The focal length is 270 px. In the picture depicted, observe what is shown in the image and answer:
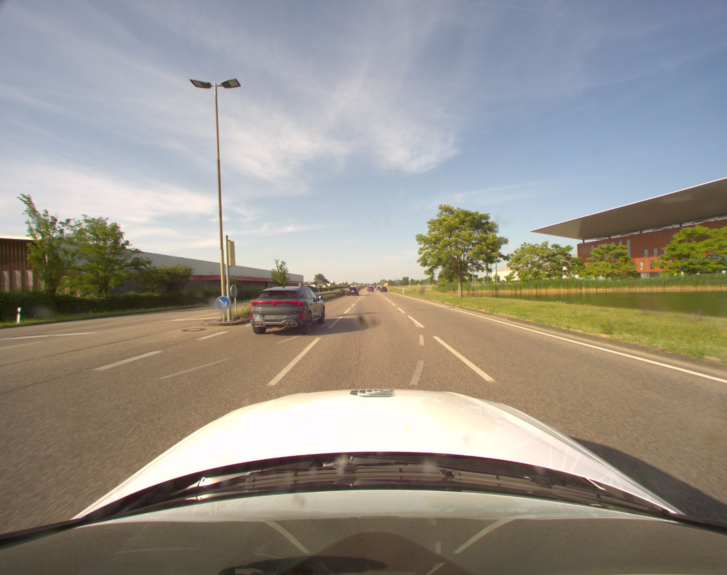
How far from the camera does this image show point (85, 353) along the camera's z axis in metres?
6.46

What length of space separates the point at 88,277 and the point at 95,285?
1.16m

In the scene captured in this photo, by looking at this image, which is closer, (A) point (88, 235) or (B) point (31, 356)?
(B) point (31, 356)

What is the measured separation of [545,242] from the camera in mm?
62980

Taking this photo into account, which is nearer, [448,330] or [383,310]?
[448,330]

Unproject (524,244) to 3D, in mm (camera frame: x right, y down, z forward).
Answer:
(37637, -9877, 65517)

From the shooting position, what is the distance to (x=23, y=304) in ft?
76.5

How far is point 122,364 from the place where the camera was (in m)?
5.60

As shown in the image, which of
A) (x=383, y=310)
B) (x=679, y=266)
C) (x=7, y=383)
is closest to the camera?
(x=7, y=383)

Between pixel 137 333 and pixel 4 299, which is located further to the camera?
pixel 4 299

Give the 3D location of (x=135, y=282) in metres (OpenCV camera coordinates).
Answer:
(-33.31, -0.56, 38.94)

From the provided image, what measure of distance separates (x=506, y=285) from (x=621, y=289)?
1890 centimetres

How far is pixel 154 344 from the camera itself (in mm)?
7490

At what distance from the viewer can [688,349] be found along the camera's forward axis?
5398 millimetres

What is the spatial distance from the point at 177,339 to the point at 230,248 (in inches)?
200

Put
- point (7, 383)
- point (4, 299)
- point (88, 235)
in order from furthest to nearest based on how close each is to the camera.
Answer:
1. point (88, 235)
2. point (4, 299)
3. point (7, 383)

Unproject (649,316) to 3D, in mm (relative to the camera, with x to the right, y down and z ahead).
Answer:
(14074, 1497, 13611)

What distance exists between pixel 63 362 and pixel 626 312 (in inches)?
915

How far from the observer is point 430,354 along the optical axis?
617 centimetres

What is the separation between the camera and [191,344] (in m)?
7.59

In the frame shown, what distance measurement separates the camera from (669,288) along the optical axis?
46.5 metres

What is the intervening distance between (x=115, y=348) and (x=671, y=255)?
78516 mm

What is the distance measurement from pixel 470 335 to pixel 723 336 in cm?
774
